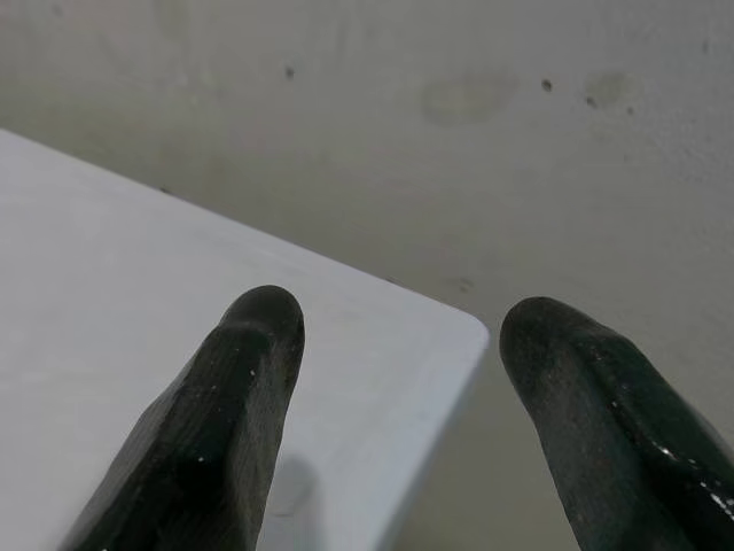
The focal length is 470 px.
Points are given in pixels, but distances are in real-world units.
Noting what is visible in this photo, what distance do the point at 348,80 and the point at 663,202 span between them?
0.290 meters

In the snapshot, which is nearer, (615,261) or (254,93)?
(615,261)

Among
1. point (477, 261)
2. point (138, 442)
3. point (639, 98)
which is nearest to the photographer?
point (138, 442)

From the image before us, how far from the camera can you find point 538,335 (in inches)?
3.46

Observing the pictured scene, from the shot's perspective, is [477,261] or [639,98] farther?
[477,261]

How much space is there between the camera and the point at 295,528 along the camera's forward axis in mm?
193

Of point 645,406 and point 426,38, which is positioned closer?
point 645,406

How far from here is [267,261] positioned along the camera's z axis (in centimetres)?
37.9

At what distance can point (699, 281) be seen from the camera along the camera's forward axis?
14.76 inches

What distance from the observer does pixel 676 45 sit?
0.325 meters

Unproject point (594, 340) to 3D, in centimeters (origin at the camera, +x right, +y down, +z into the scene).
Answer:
(3.6, 1.1, 7.4)

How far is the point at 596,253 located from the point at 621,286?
0.036 m

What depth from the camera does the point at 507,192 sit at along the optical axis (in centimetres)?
41.5

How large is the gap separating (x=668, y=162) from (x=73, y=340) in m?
0.425

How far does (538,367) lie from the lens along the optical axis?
88 millimetres

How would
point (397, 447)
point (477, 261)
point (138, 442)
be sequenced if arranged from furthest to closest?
point (477, 261) → point (397, 447) → point (138, 442)

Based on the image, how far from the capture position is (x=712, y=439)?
0.191 ft

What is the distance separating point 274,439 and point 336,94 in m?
0.420

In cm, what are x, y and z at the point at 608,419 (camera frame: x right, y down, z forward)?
(3.3, 2.0, 6.4)

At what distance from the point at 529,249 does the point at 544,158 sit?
8.2cm

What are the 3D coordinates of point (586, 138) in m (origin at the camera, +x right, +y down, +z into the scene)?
(0.173, -0.108, 0.371)

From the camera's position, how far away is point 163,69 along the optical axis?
538mm

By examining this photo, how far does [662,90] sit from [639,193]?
77 millimetres
